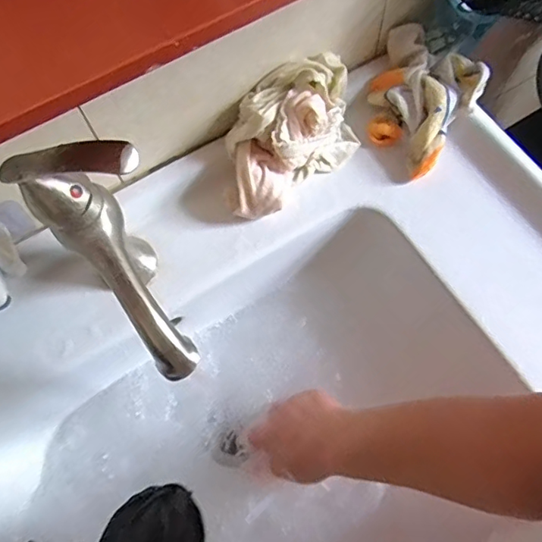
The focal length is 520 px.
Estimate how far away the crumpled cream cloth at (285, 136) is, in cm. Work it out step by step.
Endpoints: (280, 65), (280, 209)
Real size ≈ 13.9 cm
Size in pixels = 209 - 65 = 144 px
Depth = focal length * real size / size in pixels = 520 * 13.9 / 144 = 50.2 cm
